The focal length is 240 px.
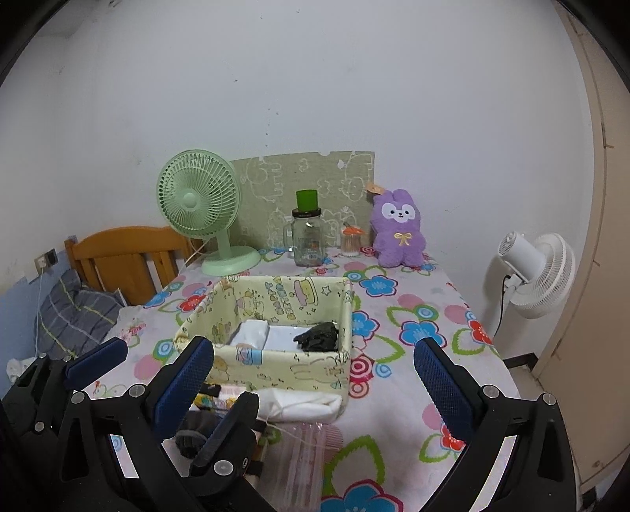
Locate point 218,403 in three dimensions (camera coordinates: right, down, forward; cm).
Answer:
(-10.4, 14.8, 22.3)

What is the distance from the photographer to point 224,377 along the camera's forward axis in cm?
24.2

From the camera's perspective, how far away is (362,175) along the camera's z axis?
63.9cm

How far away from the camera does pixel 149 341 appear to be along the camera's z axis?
0.363 meters

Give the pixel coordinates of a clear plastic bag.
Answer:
[307,453]

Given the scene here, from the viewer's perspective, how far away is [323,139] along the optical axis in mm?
603

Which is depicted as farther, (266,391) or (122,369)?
(122,369)

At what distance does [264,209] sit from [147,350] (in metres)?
0.511

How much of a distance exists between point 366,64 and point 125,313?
106.6 cm

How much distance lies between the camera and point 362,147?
23.78 inches

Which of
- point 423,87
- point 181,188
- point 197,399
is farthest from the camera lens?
point 423,87

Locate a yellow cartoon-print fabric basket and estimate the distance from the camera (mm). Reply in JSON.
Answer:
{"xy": [276, 366], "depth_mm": 221}

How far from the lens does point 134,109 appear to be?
551mm

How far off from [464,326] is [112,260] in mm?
1237

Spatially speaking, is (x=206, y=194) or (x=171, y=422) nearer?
(x=171, y=422)

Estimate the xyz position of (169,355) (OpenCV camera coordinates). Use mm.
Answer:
(-242, 143, 337)

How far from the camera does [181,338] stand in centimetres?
23.6

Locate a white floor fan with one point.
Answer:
(543, 272)

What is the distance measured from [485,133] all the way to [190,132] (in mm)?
930

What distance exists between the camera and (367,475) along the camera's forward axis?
0.172 m
